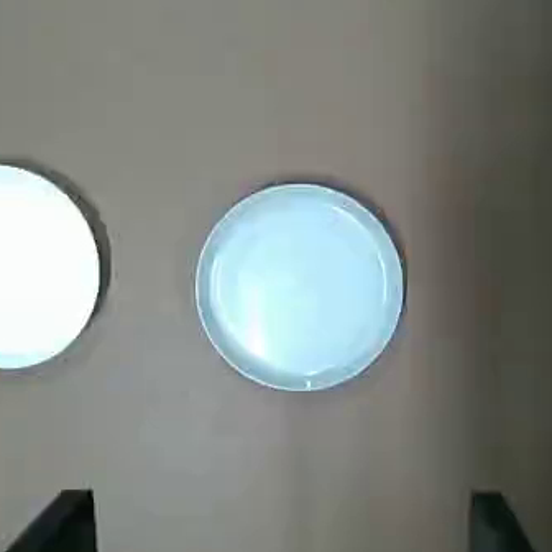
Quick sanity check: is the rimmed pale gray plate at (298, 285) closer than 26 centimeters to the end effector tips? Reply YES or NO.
NO

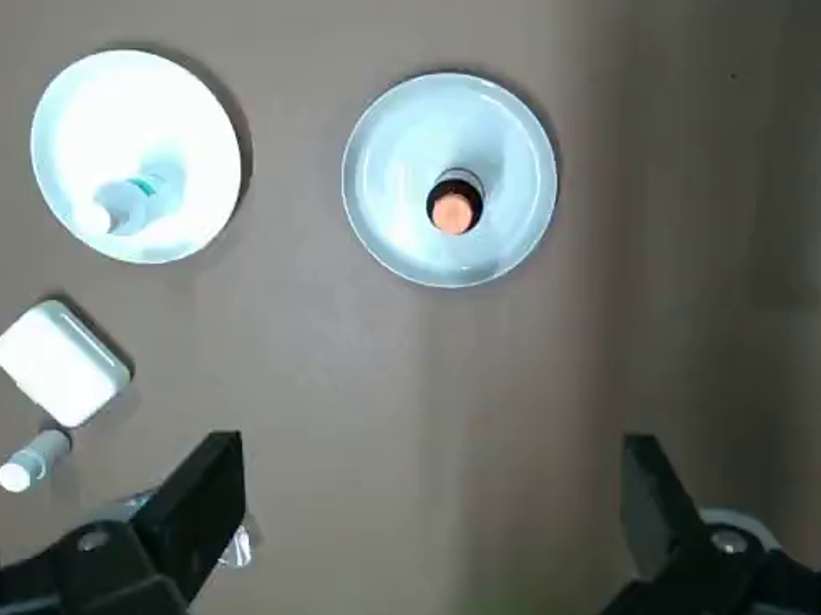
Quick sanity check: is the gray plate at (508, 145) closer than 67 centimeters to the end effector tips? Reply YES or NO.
YES

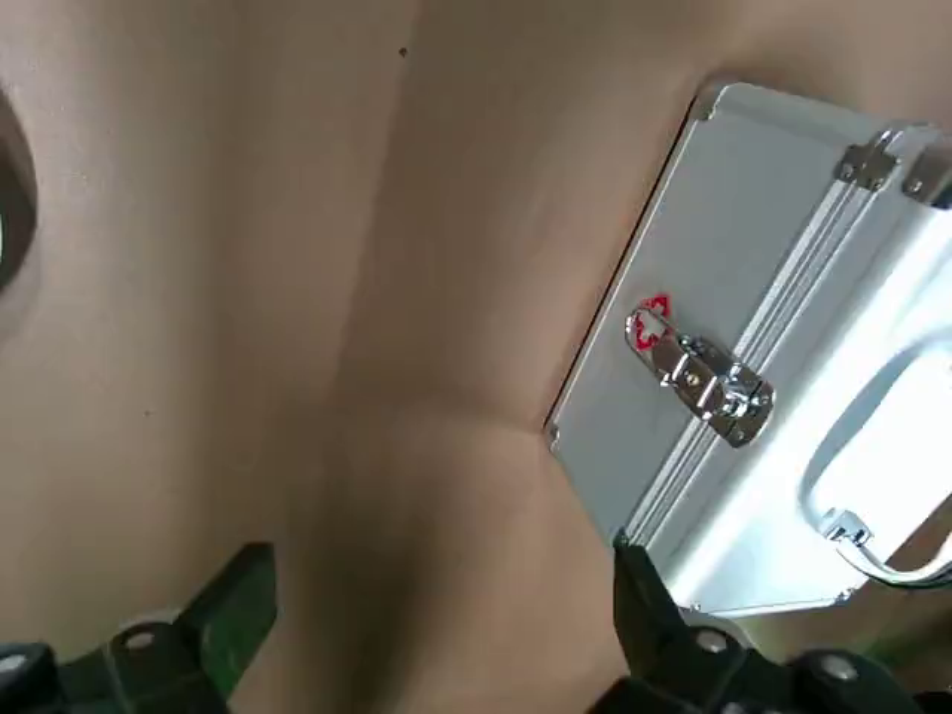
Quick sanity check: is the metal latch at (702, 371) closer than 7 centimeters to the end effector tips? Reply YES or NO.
NO

